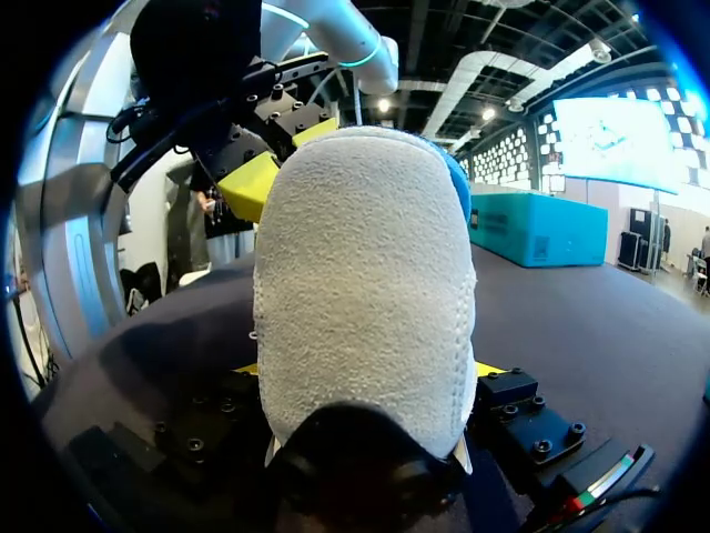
| camera-to-pale suede shoe @ column 366, row 279 distance | 0.2 feet |
| pixel column 548, row 347 → the pale suede shoe @ column 366, row 279 length | 0.6 feet |
| pixel column 555, row 202 distance from viewpoint | 1.1 feet |
| pixel column 494, row 108–pixel column 381, row 203 distance | 22.7 feet |
